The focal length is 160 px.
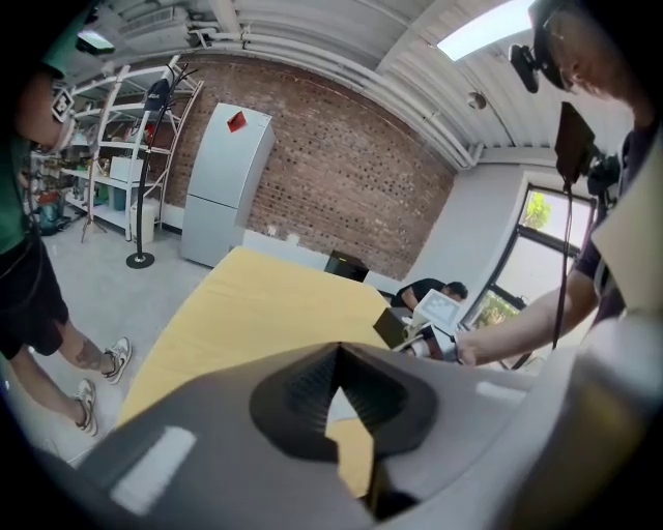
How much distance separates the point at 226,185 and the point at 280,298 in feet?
4.12

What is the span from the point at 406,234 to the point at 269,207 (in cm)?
192.2

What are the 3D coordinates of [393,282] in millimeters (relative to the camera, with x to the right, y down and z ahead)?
(961, 306, 2494)

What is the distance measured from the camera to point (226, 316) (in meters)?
0.24

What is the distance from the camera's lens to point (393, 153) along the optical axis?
1695 mm

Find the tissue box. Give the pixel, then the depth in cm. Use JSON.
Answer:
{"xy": [392, 327], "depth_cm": 36.2}

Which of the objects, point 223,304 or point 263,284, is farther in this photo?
point 263,284

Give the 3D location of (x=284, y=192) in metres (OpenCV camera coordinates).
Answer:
(-0.595, -0.840, 1.676)

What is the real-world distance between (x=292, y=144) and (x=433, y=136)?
177.9 centimetres

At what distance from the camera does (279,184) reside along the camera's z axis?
1.63 meters

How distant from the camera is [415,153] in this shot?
5.684 ft

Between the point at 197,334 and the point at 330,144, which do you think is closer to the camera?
the point at 197,334

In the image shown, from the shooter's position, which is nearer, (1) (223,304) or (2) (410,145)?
(1) (223,304)

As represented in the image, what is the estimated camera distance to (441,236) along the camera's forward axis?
2069 millimetres

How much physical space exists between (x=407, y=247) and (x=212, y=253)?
2.51m

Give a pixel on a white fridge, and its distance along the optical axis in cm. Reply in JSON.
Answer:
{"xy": [224, 185], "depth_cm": 104.3}

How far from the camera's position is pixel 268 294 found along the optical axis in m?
0.36

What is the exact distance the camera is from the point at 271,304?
0.33m

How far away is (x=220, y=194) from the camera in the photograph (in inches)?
41.75
